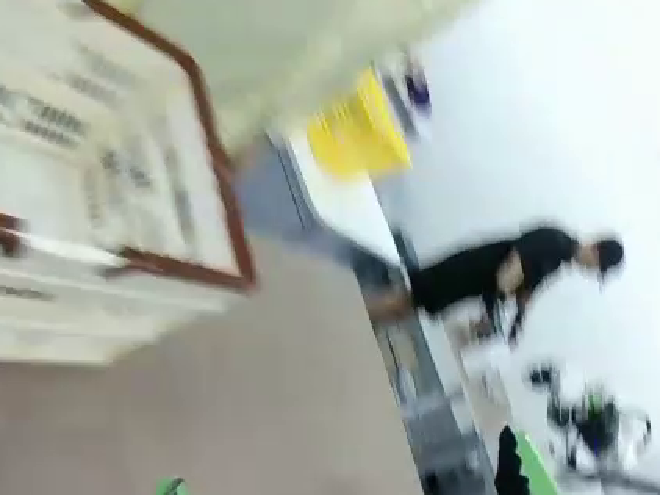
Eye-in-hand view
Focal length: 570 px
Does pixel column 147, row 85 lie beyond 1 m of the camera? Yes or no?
no
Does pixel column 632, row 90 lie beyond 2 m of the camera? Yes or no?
yes
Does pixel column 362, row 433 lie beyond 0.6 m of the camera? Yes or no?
yes
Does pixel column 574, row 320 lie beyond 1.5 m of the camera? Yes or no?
yes
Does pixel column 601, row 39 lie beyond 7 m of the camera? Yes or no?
no
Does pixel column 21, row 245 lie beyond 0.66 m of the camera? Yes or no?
no
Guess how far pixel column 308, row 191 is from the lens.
approx. 1.38 m
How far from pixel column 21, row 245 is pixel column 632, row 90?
approx. 4.42 m
